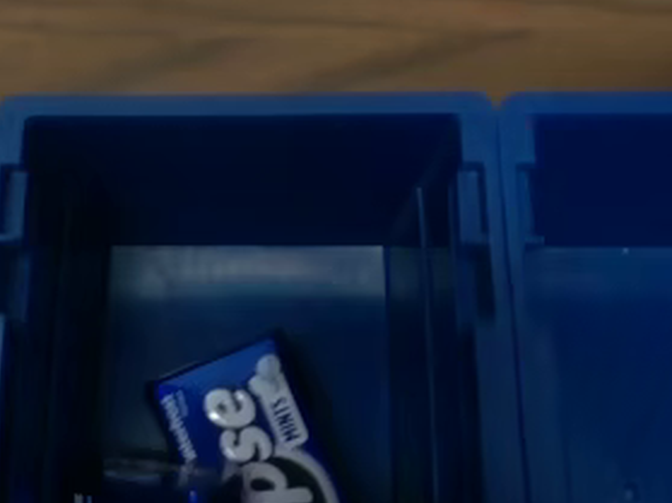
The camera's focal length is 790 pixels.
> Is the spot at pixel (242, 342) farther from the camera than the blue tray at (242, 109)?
Yes.
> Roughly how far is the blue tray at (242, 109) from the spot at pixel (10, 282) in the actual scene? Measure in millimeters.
58 millimeters.
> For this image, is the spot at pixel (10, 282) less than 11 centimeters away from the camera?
No.
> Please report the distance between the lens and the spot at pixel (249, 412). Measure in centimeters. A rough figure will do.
20 centimeters.
